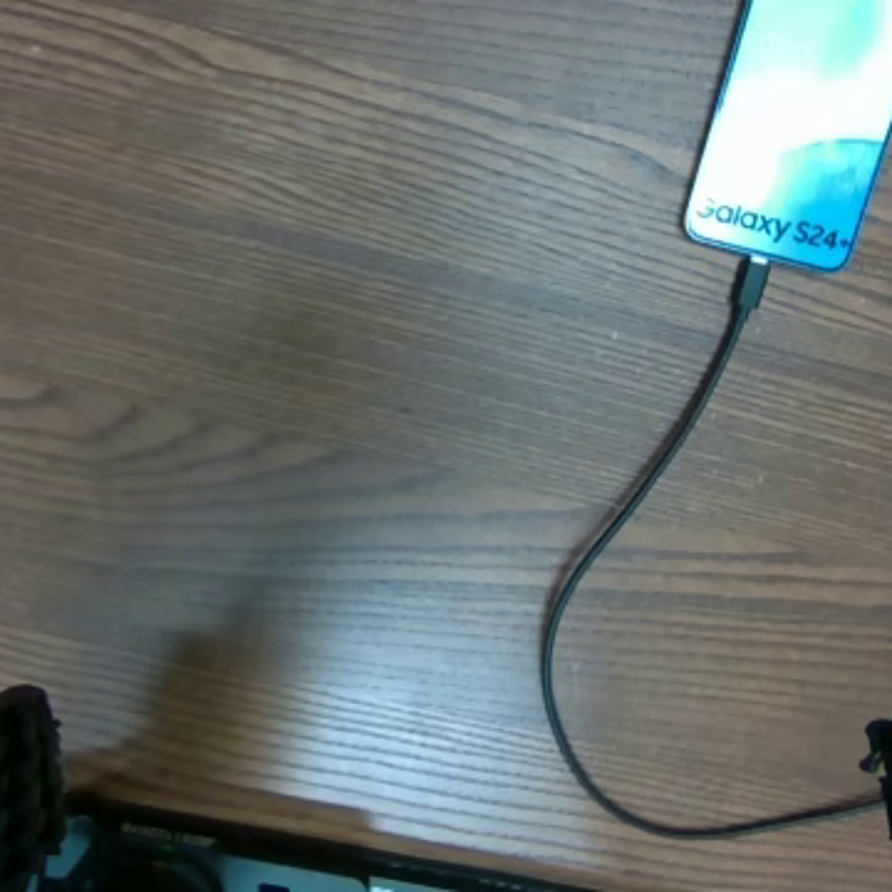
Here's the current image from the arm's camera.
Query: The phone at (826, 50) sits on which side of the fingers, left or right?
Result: right
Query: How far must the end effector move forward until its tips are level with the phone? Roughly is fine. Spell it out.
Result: thirty centimetres
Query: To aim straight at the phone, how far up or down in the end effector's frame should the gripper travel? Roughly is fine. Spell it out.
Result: seven centimetres up
